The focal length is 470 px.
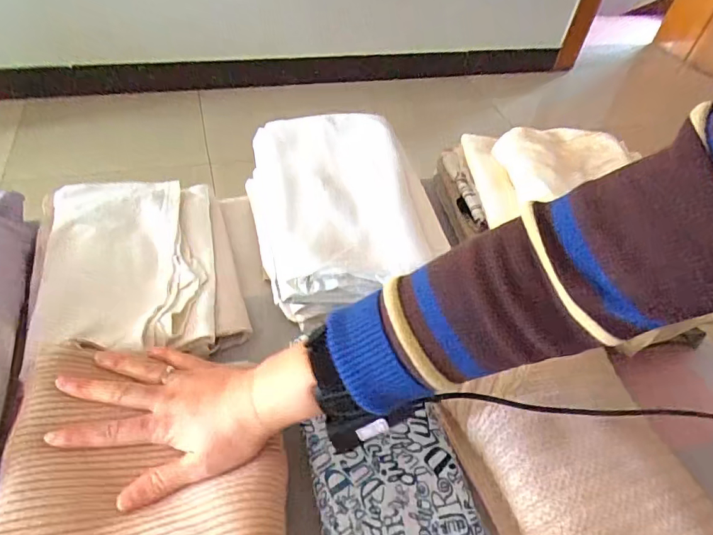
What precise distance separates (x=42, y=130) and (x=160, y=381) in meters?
1.344

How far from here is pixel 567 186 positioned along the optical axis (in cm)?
53.1

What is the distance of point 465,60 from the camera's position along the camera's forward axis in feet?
6.438

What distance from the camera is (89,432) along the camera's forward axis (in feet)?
1.173

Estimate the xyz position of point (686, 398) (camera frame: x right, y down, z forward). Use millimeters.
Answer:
(377, 150, 541)

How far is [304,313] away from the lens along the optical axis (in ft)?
1.645

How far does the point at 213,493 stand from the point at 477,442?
22.3cm

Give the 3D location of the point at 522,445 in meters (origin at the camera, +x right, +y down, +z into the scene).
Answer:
(0.138, 0.148, 0.395)

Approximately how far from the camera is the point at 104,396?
37.3cm

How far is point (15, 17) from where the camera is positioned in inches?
52.65

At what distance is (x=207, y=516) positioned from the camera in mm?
317

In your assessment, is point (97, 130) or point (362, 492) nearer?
point (362, 492)

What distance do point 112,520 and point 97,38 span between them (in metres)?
1.542

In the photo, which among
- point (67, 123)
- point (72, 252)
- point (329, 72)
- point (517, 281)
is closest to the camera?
point (517, 281)

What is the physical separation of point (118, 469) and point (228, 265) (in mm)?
246

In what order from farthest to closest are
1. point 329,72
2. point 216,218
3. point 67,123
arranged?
1. point 329,72
2. point 67,123
3. point 216,218

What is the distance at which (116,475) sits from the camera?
34.5 centimetres

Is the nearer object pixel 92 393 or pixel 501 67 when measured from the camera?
pixel 92 393

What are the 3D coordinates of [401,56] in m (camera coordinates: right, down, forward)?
(0.181, -0.842, 1.893)

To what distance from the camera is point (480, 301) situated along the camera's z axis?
0.962 feet

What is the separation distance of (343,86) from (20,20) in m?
1.106

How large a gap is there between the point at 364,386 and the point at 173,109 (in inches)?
60.50

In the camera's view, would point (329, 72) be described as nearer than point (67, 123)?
No
